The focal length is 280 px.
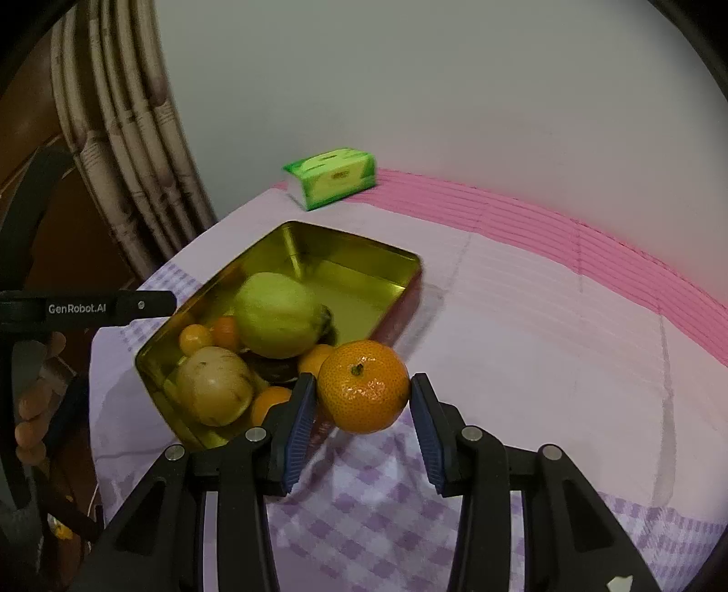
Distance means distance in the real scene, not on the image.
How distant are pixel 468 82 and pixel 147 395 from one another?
0.579m

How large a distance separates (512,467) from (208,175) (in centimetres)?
114.8

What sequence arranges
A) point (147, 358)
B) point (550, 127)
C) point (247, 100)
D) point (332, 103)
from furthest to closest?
point (247, 100)
point (332, 103)
point (550, 127)
point (147, 358)

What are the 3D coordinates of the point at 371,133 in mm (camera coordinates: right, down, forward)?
(17, -328, 451)

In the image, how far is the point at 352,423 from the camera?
0.333 ft

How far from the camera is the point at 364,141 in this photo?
1.553 ft

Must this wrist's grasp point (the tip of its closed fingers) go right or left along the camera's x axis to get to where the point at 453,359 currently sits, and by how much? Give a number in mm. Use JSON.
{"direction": "right", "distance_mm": 73}

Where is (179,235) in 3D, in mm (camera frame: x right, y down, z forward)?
(-747, -299, 936)

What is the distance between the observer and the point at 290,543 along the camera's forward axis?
13.2 cm

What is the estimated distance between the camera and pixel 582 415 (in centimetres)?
16.3

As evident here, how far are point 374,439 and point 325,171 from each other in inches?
14.30

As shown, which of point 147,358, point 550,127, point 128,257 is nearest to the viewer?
point 147,358

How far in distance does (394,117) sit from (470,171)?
0.535 ft

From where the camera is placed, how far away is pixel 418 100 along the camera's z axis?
36.1cm

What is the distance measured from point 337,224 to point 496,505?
37.2 centimetres

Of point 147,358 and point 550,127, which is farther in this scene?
point 550,127

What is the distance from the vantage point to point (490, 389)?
0.195 m

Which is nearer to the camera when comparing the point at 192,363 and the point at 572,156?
the point at 192,363

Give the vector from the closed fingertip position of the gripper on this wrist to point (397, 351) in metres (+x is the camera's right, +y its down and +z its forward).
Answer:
(0.028, -0.001, 0.100)

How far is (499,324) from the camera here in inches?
9.26

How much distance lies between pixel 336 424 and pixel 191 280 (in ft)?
1.074

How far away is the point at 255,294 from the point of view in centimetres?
17.5

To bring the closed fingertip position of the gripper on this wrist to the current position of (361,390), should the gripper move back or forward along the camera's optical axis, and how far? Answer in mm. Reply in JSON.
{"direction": "back", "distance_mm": 29}

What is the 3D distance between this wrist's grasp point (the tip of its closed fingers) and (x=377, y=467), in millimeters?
81

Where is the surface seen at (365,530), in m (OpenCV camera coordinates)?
(0.002, 0.142, 0.138)

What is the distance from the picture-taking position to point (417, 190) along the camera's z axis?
16.71 inches
